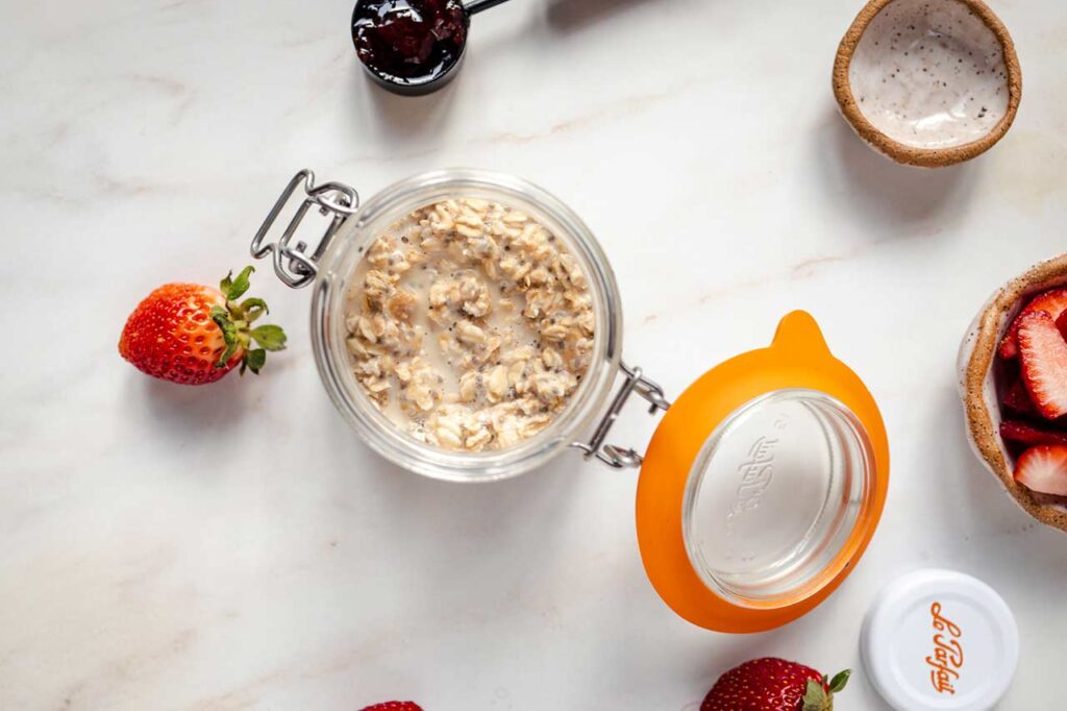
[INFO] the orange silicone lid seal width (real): 11 cm.
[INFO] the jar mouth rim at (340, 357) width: 10 cm.
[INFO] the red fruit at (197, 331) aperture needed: 3 cm.
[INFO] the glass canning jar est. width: 9 cm.
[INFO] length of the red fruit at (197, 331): 6 cm.
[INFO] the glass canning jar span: 23 cm.
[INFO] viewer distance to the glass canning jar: 48 cm.
